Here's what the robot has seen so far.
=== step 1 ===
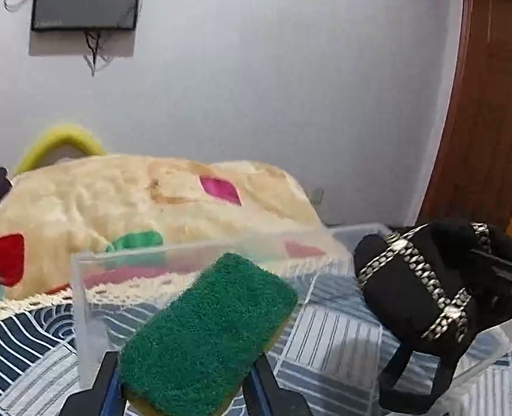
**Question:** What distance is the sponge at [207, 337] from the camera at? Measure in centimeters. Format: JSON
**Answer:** {"answer_cm": 10.5}

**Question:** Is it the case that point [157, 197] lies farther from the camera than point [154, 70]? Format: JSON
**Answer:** {"answer": false}

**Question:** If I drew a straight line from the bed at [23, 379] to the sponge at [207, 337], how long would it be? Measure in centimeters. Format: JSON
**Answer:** {"answer_cm": 17.5}

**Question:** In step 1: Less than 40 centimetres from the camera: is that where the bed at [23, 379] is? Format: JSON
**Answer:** {"answer": true}

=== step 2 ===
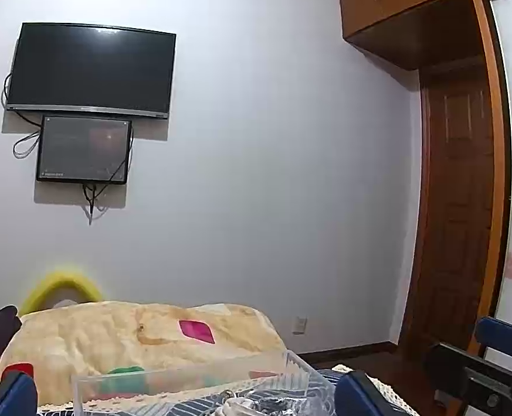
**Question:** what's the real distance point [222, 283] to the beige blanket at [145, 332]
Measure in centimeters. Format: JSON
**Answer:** {"answer_cm": 101.6}

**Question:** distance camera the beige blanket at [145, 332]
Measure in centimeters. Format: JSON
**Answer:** {"answer_cm": 77.5}

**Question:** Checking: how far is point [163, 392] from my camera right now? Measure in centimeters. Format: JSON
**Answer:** {"answer_cm": 33.9}

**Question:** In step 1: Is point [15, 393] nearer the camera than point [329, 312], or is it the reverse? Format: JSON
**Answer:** {"answer": "point [15, 393]"}

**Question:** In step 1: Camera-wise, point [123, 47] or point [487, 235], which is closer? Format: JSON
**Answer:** {"answer": "point [487, 235]"}

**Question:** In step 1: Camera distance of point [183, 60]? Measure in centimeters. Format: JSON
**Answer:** {"answer_cm": 140.1}

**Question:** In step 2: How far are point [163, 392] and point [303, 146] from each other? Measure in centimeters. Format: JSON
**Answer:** {"answer_cm": 176.4}

